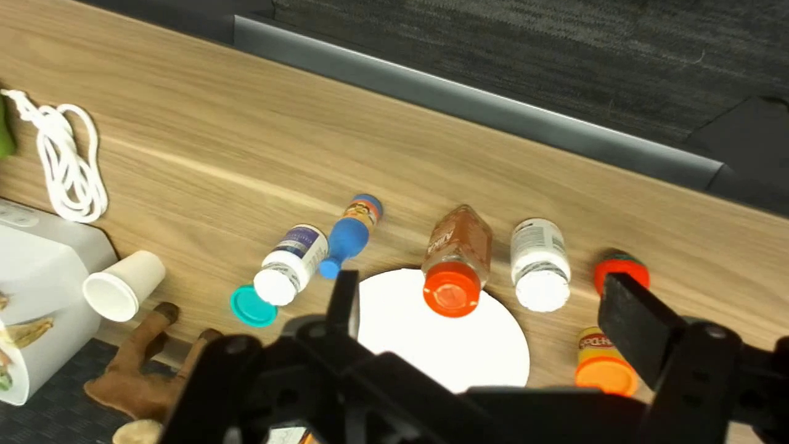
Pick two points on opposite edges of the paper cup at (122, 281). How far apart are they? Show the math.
Physical size ~ 5.0 cm
Edges: (107, 268), (144, 299)
Size in the image = sqrt((144 - 107)**2 + (299 - 268)**2) = 48 px
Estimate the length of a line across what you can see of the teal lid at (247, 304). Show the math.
Physical size ~ 5.0 cm
Edges: (234, 292), (270, 324)
Size in the image = sqrt((270 - 234)**2 + (324 - 292)**2) = 48 px
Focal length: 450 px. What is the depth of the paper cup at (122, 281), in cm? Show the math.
Distance from the camera = focal length * physical size / size in the image = 450 * 5.0 / 48 = 46.9 cm
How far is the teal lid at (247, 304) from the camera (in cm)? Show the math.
Distance from the camera = focal length * physical size / size in the image = 450 * 5.0 / 48 = 46.9 cm
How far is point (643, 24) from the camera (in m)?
1.239
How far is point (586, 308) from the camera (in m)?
0.443
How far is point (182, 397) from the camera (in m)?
0.091
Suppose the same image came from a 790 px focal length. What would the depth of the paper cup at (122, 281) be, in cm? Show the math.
Distance from the camera = focal length * physical size / size in the image = 790 * 5.0 / 48 = 82.3 cm
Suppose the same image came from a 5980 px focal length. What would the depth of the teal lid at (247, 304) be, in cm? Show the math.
Distance from the camera = focal length * physical size / size in the image = 5980 * 5.0 / 48 = 622.9 cm
